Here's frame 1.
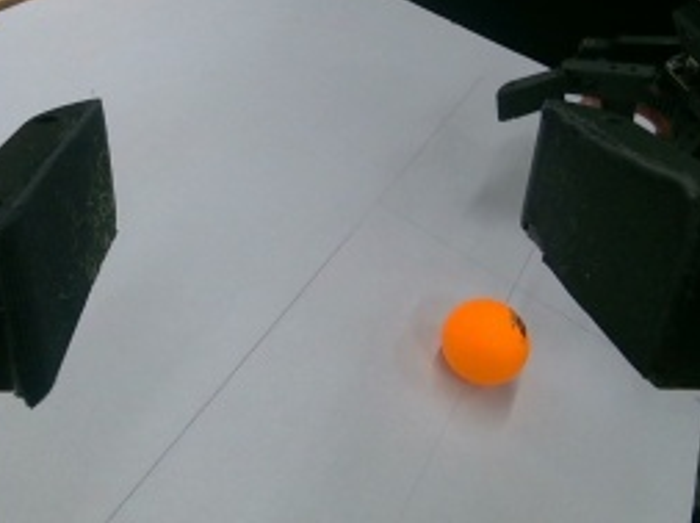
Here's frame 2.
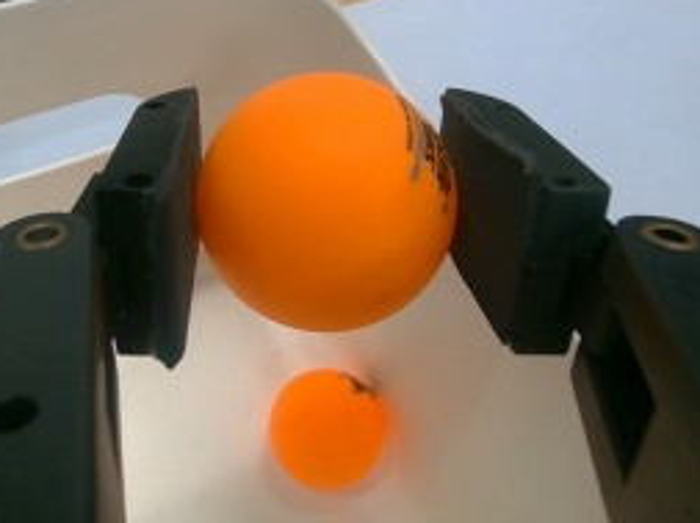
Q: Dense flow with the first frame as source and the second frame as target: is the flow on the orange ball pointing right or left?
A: Left
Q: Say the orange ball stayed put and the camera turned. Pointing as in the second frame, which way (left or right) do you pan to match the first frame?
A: Left
